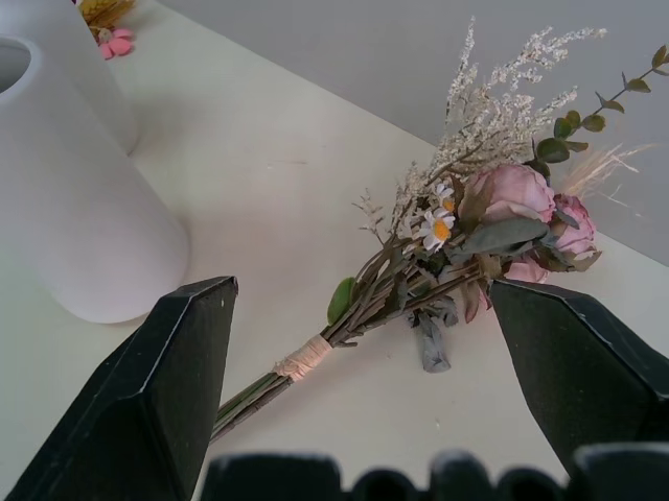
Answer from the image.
Q: What's the range from the camera to point (297, 412)?
A: 0.226 m
Q: camera to point (280, 163) distance pls
A: 0.328 m
Q: Tell me how far into the scene point (342, 341) sits, measured from the camera.
A: 0.219 m
Q: depth of point (513, 153)
A: 0.215 m
Q: Depth of point (156, 118) from the viewer?
A: 0.362 m
Q: Is point (229, 400) nearer to the camera than point (183, 28), or the other way round?
A: point (229, 400)
Q: From point (229, 400), how far is point (183, 28)?
A: 0.403 m
